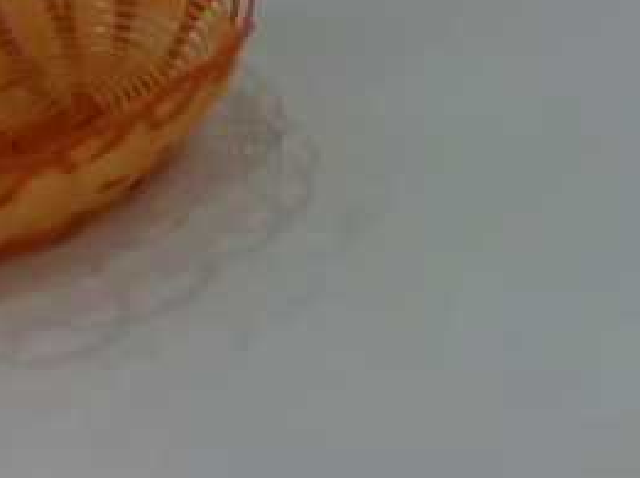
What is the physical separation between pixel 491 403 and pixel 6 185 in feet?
0.44

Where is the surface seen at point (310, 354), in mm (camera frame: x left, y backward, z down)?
(3, -382, 29)

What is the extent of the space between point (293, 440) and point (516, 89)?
0.20 meters

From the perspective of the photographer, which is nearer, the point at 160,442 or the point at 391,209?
the point at 160,442

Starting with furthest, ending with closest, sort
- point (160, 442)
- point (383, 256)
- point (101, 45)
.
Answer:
point (101, 45), point (383, 256), point (160, 442)

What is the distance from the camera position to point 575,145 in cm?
47.7

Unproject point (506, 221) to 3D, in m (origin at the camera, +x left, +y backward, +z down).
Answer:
(-0.054, -0.438, -0.005)

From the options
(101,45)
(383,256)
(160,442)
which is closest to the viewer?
(160,442)

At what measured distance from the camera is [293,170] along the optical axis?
46.0cm

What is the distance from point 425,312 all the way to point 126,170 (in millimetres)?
95

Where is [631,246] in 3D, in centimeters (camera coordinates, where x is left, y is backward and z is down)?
(-8.7, -42.7, 0.2)

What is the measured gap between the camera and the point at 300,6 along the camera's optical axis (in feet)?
1.85

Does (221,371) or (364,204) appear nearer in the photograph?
(221,371)

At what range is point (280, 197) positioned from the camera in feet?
1.46

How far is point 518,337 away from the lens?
1.279 feet

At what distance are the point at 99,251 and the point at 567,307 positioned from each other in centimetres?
13.0

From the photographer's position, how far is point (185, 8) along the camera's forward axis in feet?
1.58

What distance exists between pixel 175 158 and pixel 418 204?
0.257ft

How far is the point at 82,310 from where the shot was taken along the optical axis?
39.5cm

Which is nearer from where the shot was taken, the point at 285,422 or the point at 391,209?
the point at 285,422

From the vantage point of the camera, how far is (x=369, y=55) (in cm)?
53.0

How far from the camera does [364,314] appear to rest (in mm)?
397

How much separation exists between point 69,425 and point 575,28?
276mm
